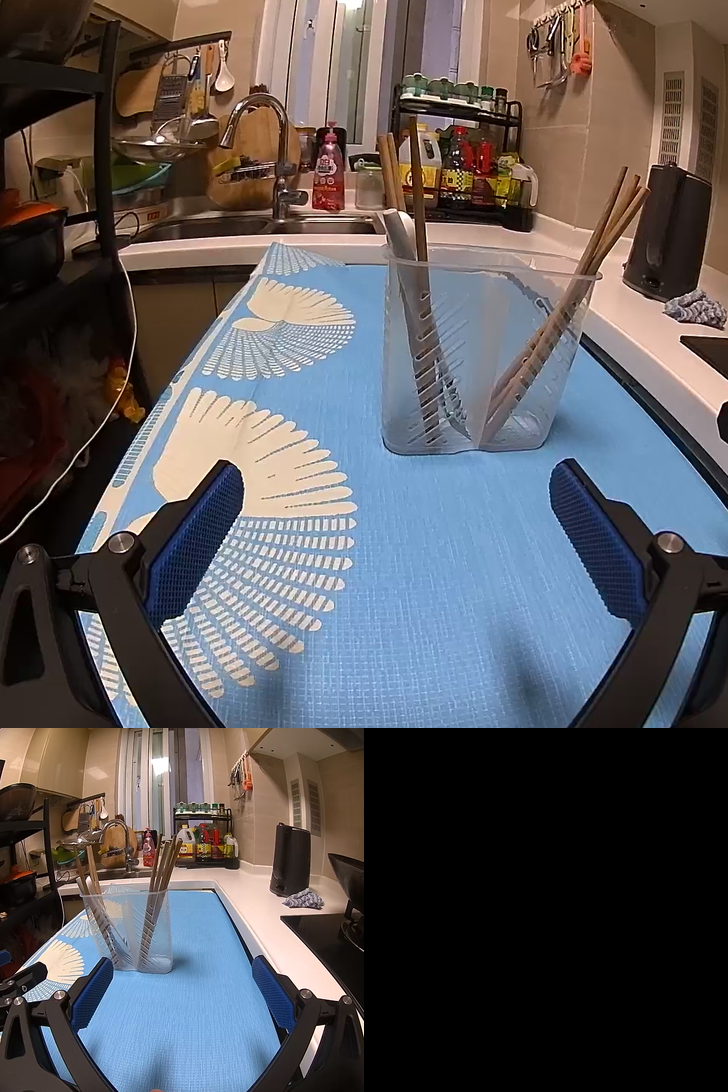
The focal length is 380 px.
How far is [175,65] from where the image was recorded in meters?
0.88

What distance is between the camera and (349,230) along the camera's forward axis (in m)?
1.05

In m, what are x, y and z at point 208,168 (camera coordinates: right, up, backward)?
(-0.515, 0.622, -1.049)

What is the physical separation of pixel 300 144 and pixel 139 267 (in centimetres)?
68.7

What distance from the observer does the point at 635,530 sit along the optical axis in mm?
67

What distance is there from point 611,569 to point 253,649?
0.18m

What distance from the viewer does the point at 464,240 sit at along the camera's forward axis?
0.80 metres

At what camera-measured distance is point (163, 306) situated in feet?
2.38

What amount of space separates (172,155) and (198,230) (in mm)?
249

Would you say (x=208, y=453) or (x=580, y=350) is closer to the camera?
(x=208, y=453)

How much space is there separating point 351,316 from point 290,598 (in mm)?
378

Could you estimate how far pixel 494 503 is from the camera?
0.25 metres

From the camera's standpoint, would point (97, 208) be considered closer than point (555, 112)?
Yes

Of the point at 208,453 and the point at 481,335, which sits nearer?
the point at 481,335

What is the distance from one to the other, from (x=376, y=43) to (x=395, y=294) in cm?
129.7

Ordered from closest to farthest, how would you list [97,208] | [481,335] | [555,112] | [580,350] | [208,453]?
[481,335]
[208,453]
[580,350]
[97,208]
[555,112]

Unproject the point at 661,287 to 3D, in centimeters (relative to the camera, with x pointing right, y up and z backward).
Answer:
(51.1, 13.2, -50.7)

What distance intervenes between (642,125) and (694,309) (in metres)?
0.59

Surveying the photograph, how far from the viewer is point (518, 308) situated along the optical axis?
23.8 centimetres

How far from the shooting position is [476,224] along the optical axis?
1.02 m

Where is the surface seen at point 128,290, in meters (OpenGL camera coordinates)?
(-0.491, 0.147, -0.675)

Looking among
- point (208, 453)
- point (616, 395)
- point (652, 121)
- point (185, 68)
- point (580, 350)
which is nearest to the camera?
point (208, 453)

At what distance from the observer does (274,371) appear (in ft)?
1.26
